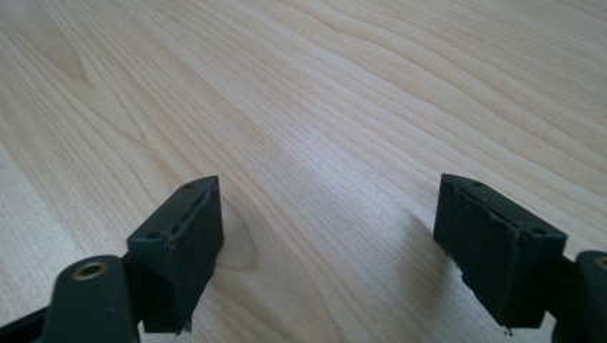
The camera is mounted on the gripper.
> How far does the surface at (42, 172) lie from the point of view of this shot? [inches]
Estimated at 4.6 inches.
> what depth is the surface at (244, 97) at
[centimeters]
Looks like 13.6 centimeters.
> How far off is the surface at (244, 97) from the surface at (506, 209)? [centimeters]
About 10.6 centimeters, straight-line.
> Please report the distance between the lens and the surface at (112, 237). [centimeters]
Looks like 10.4 centimeters.
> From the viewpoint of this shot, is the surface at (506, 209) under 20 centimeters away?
yes
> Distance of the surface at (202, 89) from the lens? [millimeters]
That's 138 millimeters.
